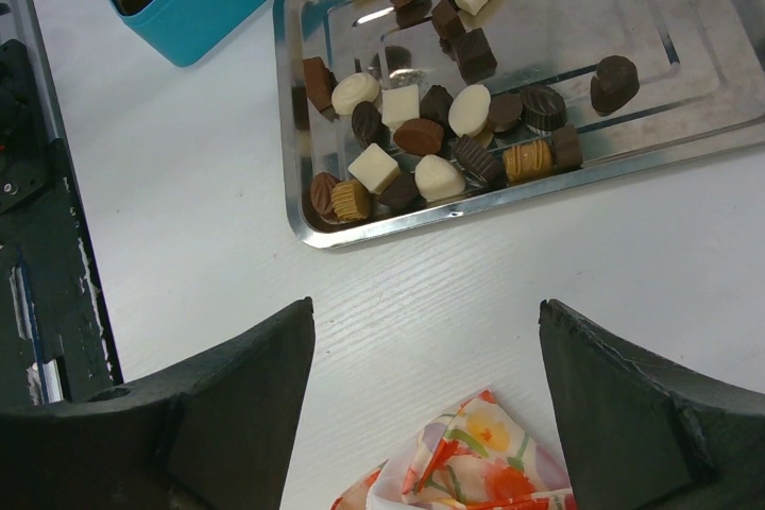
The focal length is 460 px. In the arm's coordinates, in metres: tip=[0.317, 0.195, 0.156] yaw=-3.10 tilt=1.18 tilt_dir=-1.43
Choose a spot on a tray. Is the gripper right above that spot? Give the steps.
Tray: pixel (728, 96)
Spot straight below the gripper: (481, 347)
Offset right in the picture ≈ 0.162 m
Offset up in the picture ≈ 0.152 m
Picture right, in the arm's axes = (cos(yaw), sin(yaw)) = (cos(-3.10), sin(-3.10)) = (-0.999, -0.042)
Picture up, in the arm's axes = (-sin(yaw), cos(yaw)) = (0.042, -0.999)
Move = offset right × picture right + offset up × picture up = 0.162 × (-0.999, -0.042) + 0.152 × (0.042, -0.999) = (-0.155, -0.159) m
Target = tip + move = (0.317, 0.195) + (-0.155, -0.159) = (0.162, 0.036) m
Length of the move = √((-0.155)² + (-0.159)²) = 0.222 m
Lined up (within 0.02 m)? 0.222 ≥ 0.02, so no
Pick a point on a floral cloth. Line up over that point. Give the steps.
Floral cloth: pixel (480, 468)
Spot straight below the gripper: (481, 347)
Offset right in the picture ≈ -0.001 m
Offset up in the picture ≈ -0.068 m
Picture right, in the arm's axes = (cos(yaw), sin(yaw)) = (cos(-3.10), sin(-3.10)) = (-0.999, -0.042)
Picture up, in the arm's axes = (-sin(yaw), cos(yaw)) = (0.042, -0.999)
Move = offset right × picture right + offset up × picture up = -0.001 × (-0.999, -0.042) + (-0.068) × (0.042, -0.999) = (-0.002, 0.068) m
Target = tip + move = (0.317, 0.195) + (-0.002, 0.068) = (0.315, 0.263) m
Length of the move = √((-0.002)² + 0.068²) = 0.068 m
Lined up already (within 0.02 m)? 0.068 ≥ 0.02, so no
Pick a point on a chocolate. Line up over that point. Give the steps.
Chocolate: pixel (543, 101)
Spot straight below the gripper: (481, 347)
Offset right in the picture ≈ 0.049 m
Offset up in the picture ≈ 0.157 m
Picture right, in the arm's axes = (cos(yaw), sin(yaw)) = (cos(-3.10), sin(-3.10)) = (-0.999, -0.042)
Picture up, in the arm's axes = (-sin(yaw), cos(yaw)) = (0.042, -0.999)
Move = offset right × picture right + offset up × picture up = 0.049 × (-0.999, -0.042) + 0.157 × (0.042, -0.999) = (-0.042, -0.159) m
Target = tip + move = (0.317, 0.195) + (-0.042, -0.159) = (0.275, 0.036) m
Length of the move = √((-0.042)² + (-0.159)²) = 0.164 m
Lined up already (within 0.02 m)? 0.164 ≥ 0.02, so no
